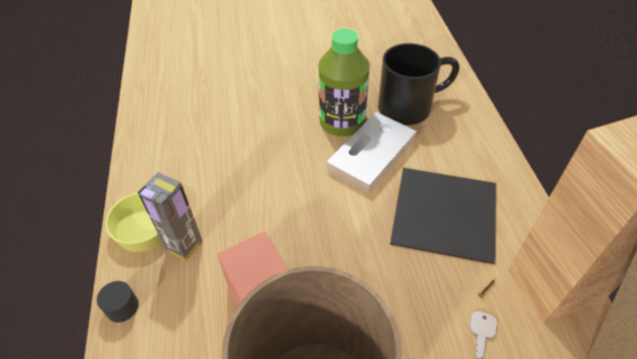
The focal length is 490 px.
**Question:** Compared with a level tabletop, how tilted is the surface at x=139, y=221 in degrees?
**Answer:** roughly 0 deg

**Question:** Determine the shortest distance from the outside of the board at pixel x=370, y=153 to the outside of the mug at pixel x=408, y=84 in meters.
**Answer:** roughly 0.013 meters

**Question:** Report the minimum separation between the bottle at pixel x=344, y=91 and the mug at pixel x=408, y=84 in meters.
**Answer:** roughly 0.022 meters

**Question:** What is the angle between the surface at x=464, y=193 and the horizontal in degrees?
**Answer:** roughly 0 deg

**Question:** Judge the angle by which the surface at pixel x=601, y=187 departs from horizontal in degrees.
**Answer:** roughly 90 deg

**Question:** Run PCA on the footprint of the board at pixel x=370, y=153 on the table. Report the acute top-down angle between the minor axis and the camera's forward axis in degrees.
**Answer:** roughly 53 deg

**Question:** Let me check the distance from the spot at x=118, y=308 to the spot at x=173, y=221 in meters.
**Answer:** roughly 0.092 meters

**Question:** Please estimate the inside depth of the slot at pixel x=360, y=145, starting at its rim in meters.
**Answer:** roughly 0.017 meters

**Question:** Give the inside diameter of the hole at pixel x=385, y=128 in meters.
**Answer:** roughly 0.016 meters

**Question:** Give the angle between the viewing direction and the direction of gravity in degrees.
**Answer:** roughly 40 deg

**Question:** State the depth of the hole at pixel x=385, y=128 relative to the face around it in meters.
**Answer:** roughly 0.004 meters

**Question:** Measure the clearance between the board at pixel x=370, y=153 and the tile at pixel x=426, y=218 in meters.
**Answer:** roughly 0.012 meters

